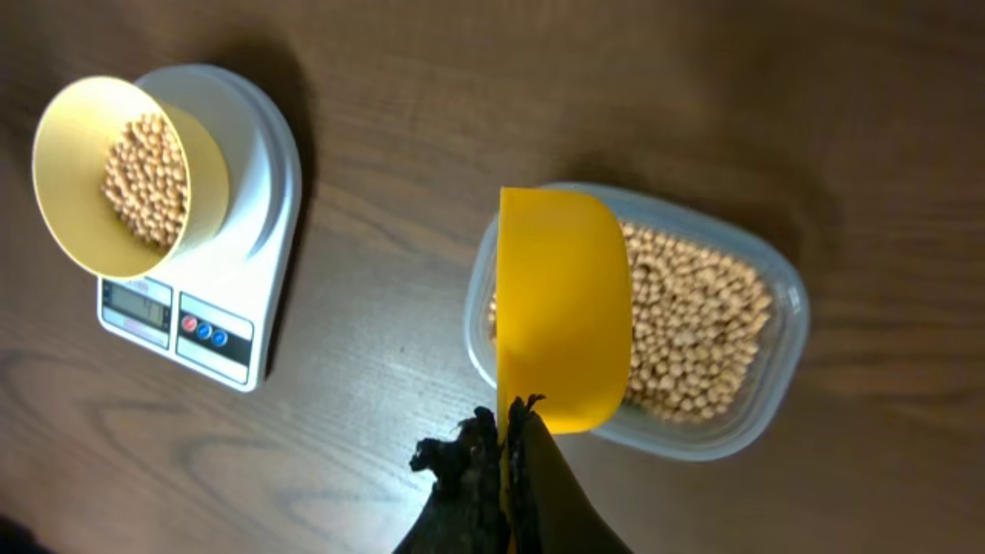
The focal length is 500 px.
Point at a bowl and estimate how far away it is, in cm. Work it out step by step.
Pixel: (100, 102)
Opposite edges: (45, 221), (200, 123)
Size in the image = √((200 - 45)² + (221 - 123)²) = 183 px
Actual size ≈ 11.9 cm
Depth = focal length × actual size / size in the image = 500 × 11.9 / 183 = 32.5 cm
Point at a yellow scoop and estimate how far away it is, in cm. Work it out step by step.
Pixel: (562, 270)
Opposite edges: (564, 191), (564, 433)
Size in the image = 433 - 191 = 242 px
Actual size ≈ 6.1 cm
Depth = focal length × actual size / size in the image = 500 × 6.1 / 242 = 12.6 cm
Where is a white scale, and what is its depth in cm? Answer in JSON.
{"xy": [196, 310], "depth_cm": 36.9}
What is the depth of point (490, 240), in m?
0.258
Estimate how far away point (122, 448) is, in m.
0.432
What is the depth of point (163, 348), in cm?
38.7
